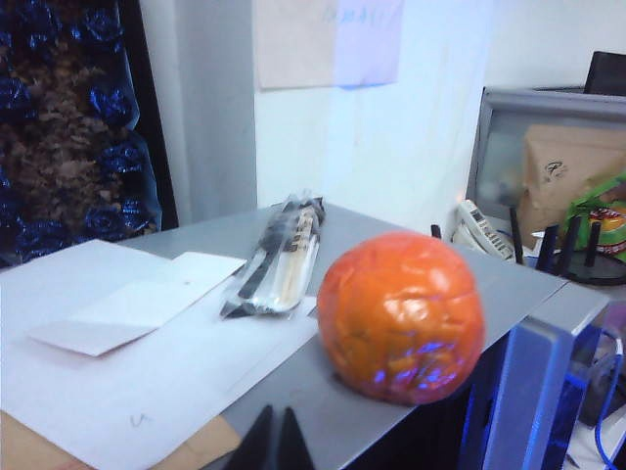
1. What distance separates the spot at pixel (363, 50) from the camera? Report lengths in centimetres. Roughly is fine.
~67 cm.
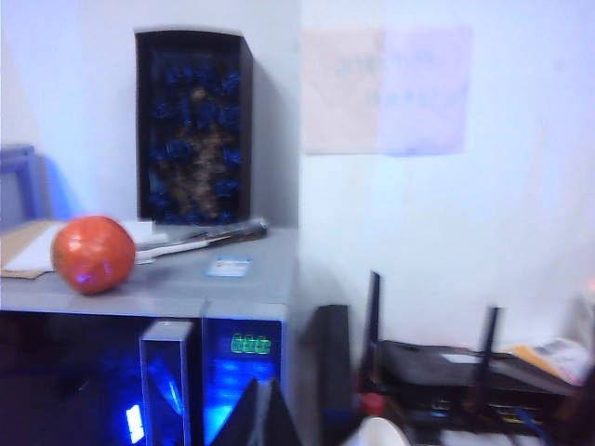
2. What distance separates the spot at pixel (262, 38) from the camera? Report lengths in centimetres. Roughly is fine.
~91 cm.
